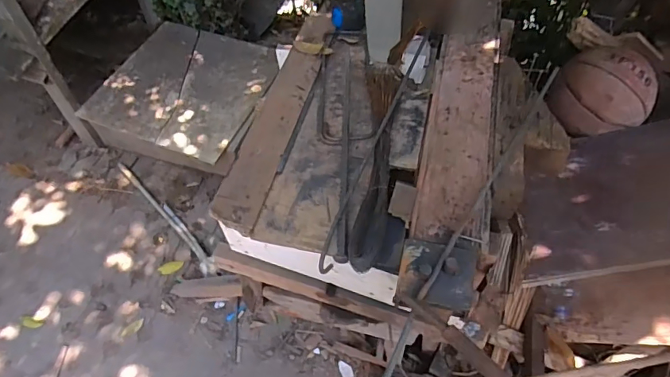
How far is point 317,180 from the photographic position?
782 millimetres

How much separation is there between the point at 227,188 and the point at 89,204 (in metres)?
1.136

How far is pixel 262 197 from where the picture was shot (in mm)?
763

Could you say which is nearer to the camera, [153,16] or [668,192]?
[668,192]

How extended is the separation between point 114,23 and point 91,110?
65.2 cm

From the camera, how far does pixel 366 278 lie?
2.505 ft

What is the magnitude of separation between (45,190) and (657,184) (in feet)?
6.181

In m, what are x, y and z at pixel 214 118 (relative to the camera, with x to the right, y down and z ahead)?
(-0.424, -0.246, 1.602)

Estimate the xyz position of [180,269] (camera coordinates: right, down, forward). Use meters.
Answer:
(-0.517, 0.269, 1.512)

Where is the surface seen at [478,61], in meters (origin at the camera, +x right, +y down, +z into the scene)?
(0.279, -0.247, 0.884)

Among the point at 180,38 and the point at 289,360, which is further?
the point at 180,38

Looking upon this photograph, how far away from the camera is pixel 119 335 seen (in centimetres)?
140.0

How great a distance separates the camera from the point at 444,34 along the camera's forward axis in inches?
37.36

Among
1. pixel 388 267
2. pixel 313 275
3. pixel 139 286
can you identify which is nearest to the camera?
pixel 388 267

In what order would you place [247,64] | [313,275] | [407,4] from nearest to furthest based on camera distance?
[313,275]
[407,4]
[247,64]

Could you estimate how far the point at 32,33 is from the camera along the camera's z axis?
54.41 inches

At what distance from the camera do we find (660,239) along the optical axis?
850mm

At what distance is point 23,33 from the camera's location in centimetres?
135.9

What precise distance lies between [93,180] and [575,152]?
1600 millimetres

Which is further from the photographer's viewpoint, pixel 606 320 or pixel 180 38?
pixel 180 38

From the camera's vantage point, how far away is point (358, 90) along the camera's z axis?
36.14 inches

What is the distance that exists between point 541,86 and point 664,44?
0.590 metres

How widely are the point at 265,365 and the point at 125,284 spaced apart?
0.548m
